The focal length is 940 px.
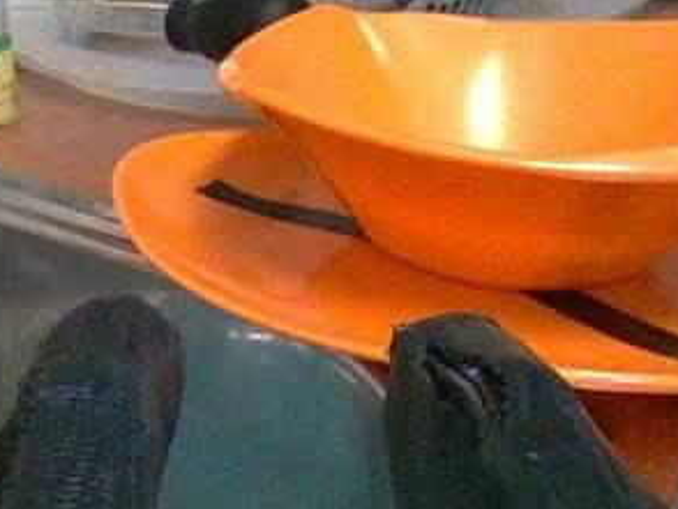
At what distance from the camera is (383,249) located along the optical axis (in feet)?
0.982

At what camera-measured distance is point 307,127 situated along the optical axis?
0.236 meters

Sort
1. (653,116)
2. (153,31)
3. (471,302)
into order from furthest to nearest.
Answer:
(153,31), (653,116), (471,302)

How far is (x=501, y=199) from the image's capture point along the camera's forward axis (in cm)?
23.2

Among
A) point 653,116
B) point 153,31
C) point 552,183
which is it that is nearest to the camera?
point 552,183

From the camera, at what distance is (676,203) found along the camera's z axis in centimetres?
23.6

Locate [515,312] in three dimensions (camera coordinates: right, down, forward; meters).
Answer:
(0.048, 0.016, 0.272)

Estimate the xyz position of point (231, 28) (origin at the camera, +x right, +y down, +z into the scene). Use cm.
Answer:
(-5.3, -11.1, 45.9)

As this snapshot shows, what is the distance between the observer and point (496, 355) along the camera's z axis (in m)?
0.090

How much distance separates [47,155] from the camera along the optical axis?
426 mm

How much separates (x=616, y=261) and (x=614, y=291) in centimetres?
2.4

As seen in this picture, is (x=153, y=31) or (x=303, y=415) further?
(x=153, y=31)

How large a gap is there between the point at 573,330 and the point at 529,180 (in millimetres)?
61

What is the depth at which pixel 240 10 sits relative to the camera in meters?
0.459

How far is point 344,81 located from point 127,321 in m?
0.268

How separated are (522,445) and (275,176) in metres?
0.283

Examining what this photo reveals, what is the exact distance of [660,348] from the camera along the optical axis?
0.254 m

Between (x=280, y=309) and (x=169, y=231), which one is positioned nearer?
(x=280, y=309)

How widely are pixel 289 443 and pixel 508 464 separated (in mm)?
225

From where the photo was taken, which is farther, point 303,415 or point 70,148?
point 70,148

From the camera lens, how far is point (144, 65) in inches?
19.57

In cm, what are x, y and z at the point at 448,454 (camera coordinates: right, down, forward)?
(0.9, 1.8, 8.5)

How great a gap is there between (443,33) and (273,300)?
169mm
